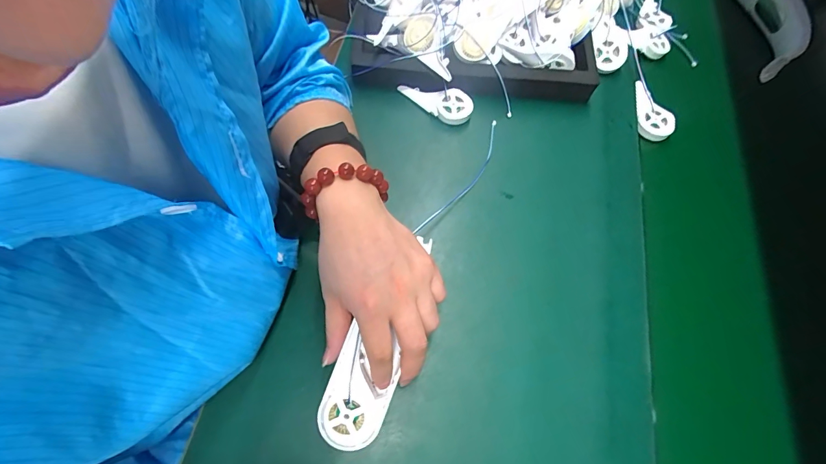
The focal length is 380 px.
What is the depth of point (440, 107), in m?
0.453
